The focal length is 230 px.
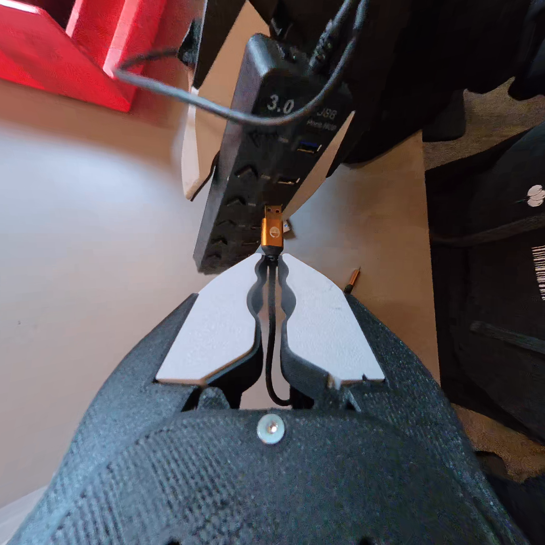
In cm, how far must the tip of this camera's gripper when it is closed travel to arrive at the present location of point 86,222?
22.7

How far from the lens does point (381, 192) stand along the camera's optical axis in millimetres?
270

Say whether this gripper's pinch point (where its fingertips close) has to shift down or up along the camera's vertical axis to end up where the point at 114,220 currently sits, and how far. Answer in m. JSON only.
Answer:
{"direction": "up", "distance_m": 0.047}

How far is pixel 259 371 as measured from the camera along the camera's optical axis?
0.264ft

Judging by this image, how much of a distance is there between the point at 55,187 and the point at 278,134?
27.6 centimetres

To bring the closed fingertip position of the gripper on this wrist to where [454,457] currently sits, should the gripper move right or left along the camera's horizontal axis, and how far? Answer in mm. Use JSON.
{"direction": "right", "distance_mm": 39}

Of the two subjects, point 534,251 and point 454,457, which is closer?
point 454,457

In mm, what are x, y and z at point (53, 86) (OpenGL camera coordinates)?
(-222, 189, -232)

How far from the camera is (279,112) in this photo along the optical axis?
0.316 feet

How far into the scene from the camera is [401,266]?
26.6 cm

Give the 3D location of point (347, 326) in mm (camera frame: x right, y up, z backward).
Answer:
(26, -19, -81)

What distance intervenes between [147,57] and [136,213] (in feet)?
0.48

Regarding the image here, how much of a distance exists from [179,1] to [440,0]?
27.6cm

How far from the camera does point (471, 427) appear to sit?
37.71 inches

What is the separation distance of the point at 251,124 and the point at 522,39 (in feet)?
1.11

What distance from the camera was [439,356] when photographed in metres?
0.28

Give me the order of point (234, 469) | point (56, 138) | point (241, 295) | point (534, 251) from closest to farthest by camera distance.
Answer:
point (234, 469) → point (241, 295) → point (534, 251) → point (56, 138)

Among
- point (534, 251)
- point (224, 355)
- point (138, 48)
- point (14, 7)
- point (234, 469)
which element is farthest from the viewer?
point (138, 48)

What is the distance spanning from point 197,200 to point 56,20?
23.5 cm

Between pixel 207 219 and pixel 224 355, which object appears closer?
pixel 224 355

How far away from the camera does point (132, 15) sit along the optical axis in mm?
206

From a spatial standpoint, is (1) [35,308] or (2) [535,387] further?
(1) [35,308]

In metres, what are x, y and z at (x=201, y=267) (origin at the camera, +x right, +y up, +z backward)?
(-0.056, 0.004, -0.180)

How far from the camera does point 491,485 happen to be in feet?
0.74

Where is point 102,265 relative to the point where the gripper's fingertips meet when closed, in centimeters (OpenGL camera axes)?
(-18.0, -0.2, -9.9)

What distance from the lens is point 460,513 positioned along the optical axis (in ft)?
0.13

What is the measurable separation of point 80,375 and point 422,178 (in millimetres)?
436
